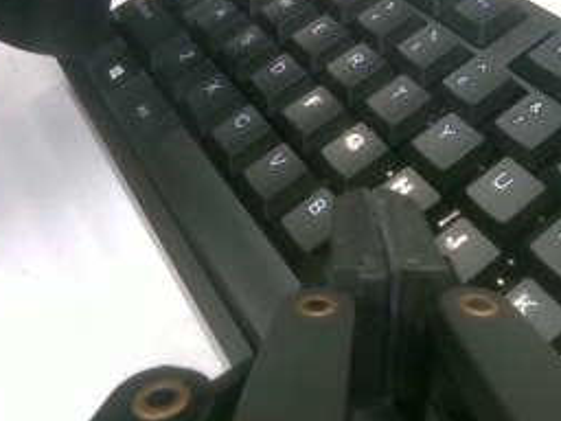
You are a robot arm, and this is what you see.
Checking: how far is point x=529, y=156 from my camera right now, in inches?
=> approx. 4.3 in
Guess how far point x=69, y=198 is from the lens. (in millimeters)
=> approx. 167 mm
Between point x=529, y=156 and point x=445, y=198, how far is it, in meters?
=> approx. 0.022 m
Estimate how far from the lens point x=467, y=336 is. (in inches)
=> approx. 2.3 in
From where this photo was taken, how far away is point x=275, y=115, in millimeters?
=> approx. 138 mm
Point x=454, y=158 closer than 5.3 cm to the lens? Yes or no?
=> no
